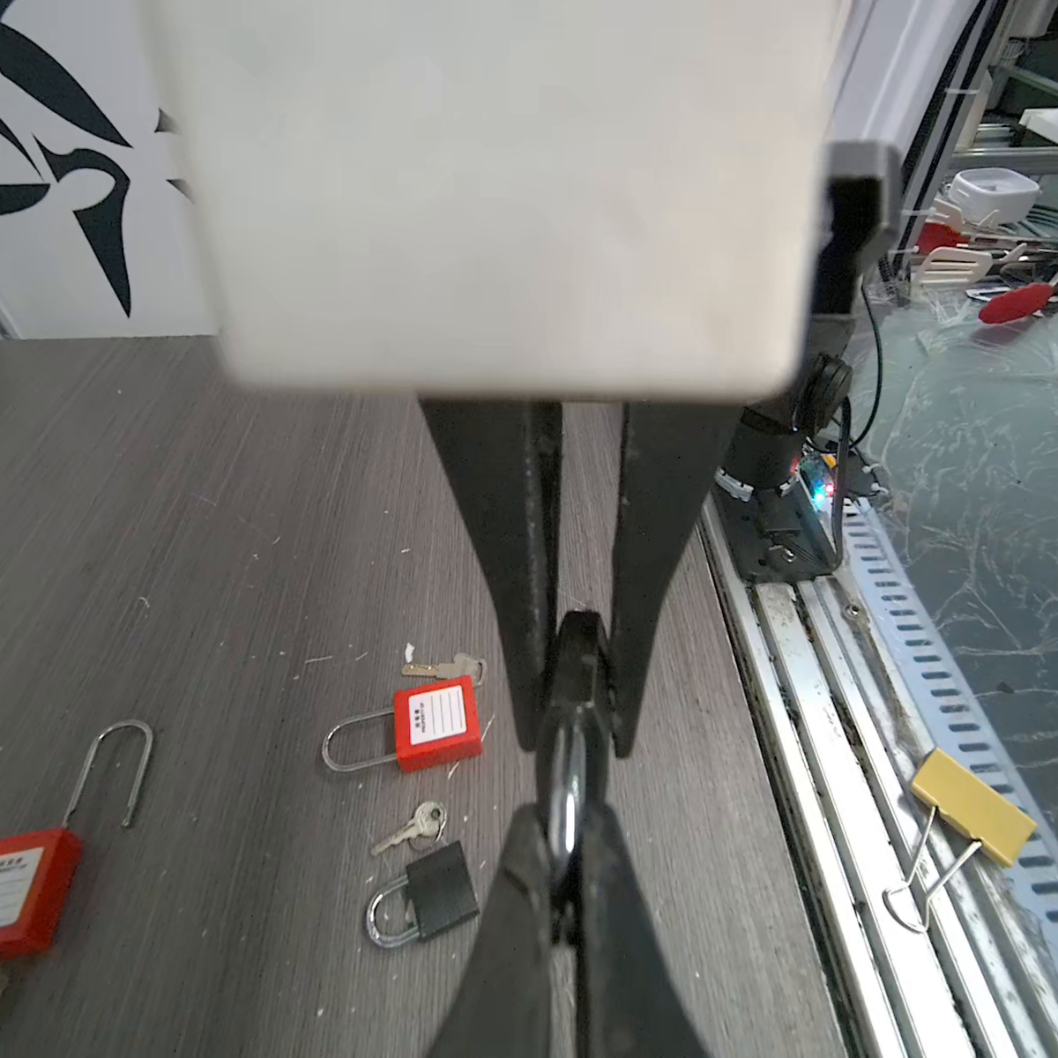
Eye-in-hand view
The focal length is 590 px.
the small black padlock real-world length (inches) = 2.2
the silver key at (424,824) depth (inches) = 12.4
